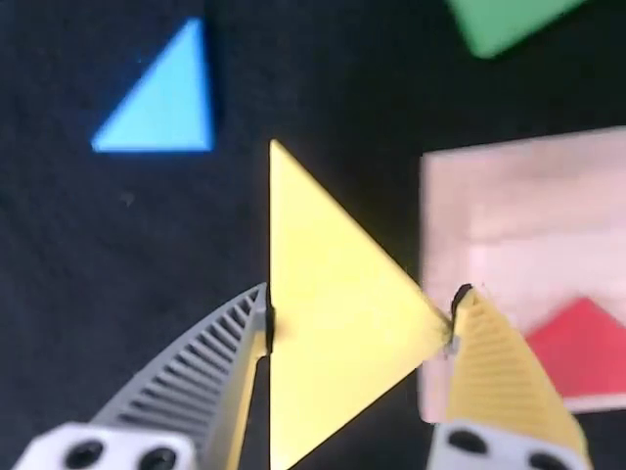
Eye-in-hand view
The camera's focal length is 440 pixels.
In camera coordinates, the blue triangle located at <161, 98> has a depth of 12.2 centimetres.
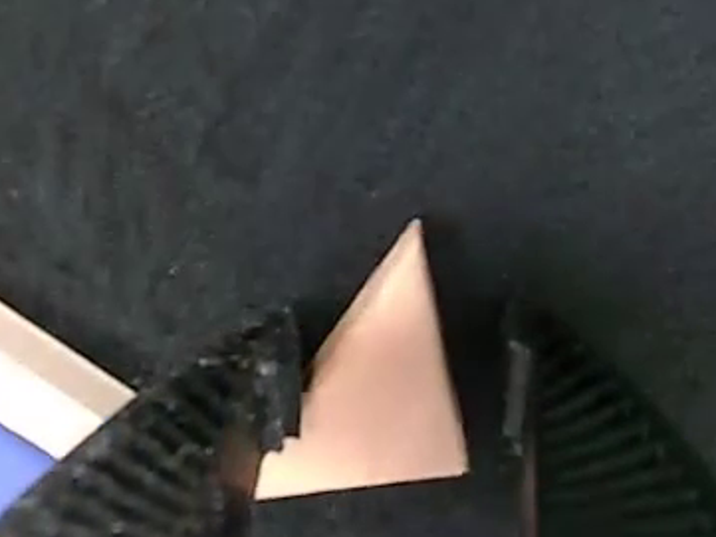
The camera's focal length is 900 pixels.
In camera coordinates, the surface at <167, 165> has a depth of 11.1 centimetres.
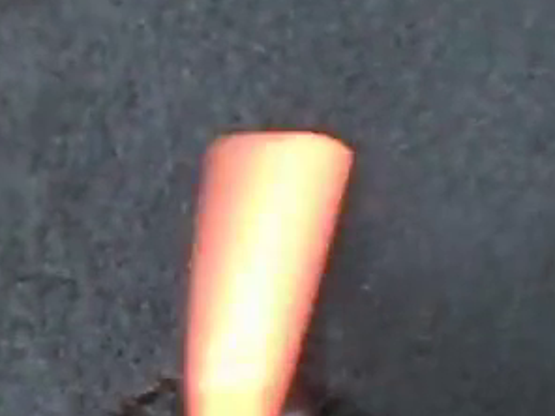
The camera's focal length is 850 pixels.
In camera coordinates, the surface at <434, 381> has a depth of 13.0 centimetres.
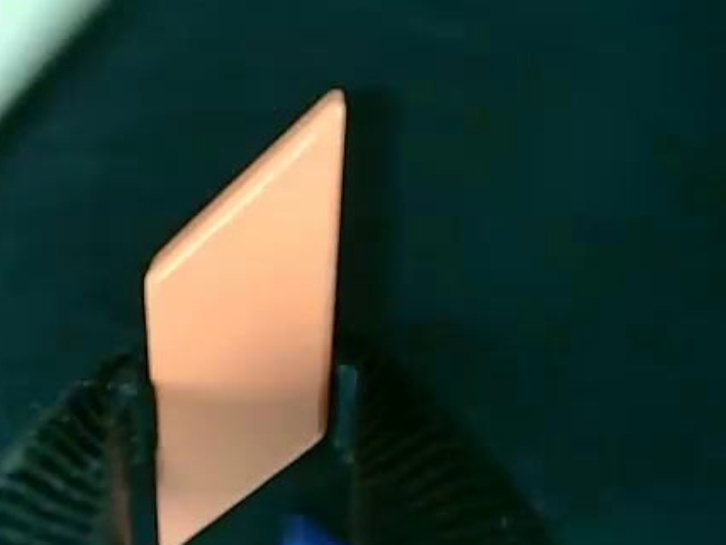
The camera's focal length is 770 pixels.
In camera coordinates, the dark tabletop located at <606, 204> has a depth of 11.8 centimetres.
